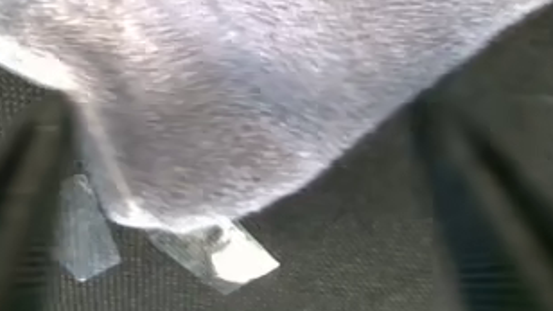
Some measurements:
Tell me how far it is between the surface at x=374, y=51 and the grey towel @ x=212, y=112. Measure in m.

0.031 m

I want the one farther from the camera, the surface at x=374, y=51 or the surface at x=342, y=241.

The surface at x=342, y=241

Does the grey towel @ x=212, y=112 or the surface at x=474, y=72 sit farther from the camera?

The surface at x=474, y=72

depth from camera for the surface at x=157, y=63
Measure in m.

0.105 m

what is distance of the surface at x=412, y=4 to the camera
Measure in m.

0.103 m

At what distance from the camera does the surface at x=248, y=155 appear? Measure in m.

0.110 m

